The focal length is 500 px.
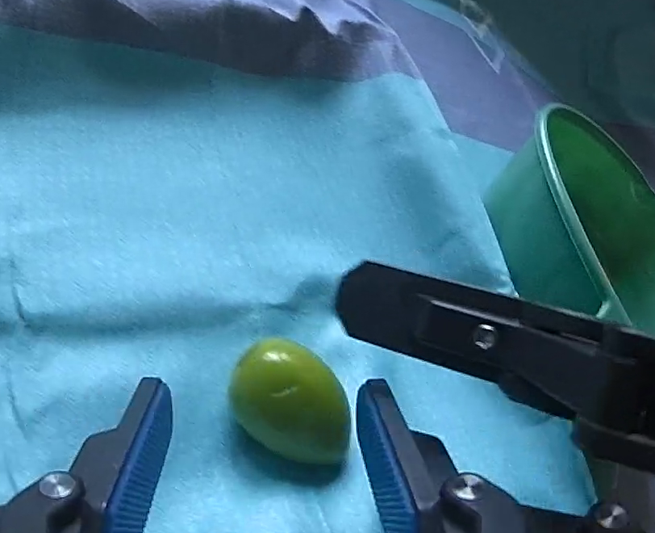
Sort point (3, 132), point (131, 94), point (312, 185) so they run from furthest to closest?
point (312, 185)
point (131, 94)
point (3, 132)

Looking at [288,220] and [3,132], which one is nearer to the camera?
[3,132]

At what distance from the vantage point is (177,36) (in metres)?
0.20

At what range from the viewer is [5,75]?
15.8 centimetres

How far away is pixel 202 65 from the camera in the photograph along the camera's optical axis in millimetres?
218

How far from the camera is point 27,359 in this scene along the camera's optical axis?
0.13 metres

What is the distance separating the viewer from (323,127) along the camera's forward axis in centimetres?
24.9

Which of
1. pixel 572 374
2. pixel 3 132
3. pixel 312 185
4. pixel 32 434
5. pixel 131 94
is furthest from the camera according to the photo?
pixel 312 185

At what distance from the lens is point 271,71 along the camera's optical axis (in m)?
0.24

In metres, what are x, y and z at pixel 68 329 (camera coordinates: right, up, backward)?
(-0.081, -0.020, -0.140)

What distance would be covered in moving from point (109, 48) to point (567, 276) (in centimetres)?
22.0

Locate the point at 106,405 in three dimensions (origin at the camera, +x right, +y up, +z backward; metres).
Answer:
(-0.066, -0.043, -0.135)

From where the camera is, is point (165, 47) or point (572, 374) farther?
point (165, 47)

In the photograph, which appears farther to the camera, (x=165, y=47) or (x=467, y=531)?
(x=165, y=47)

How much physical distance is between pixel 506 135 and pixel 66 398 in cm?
36.6

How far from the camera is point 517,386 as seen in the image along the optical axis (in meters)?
0.09

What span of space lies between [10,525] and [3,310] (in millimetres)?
92

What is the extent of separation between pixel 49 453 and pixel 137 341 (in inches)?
1.87

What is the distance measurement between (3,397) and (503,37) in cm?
61.3

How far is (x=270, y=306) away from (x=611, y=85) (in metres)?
0.68

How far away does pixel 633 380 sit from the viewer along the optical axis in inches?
2.18

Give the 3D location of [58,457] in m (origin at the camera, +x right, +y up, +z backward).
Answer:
(-0.076, -0.055, -0.119)

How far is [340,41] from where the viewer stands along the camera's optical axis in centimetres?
25.3
